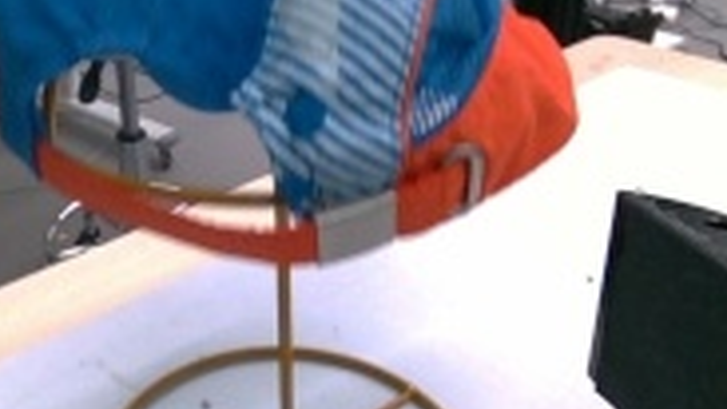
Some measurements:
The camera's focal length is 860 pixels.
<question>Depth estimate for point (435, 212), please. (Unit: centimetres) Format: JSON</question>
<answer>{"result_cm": 21.2}</answer>
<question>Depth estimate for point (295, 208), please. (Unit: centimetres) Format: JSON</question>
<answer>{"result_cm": 19.9}</answer>
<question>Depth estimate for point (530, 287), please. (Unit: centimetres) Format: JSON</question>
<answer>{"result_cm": 49.1}</answer>
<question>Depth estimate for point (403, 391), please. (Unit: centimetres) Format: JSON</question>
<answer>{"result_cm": 40.7}</answer>
